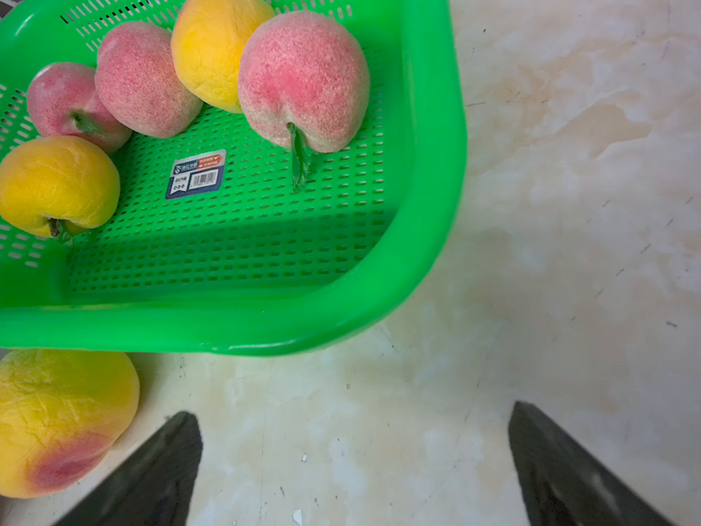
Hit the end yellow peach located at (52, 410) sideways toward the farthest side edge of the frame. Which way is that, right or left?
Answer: right
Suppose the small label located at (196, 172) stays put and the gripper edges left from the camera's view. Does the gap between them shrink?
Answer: yes
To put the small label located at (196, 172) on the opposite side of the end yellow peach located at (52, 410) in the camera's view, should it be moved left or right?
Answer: left
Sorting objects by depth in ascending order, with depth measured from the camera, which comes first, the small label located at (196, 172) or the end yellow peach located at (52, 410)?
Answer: the end yellow peach
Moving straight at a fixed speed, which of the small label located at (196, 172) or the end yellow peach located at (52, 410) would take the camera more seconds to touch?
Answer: the small label
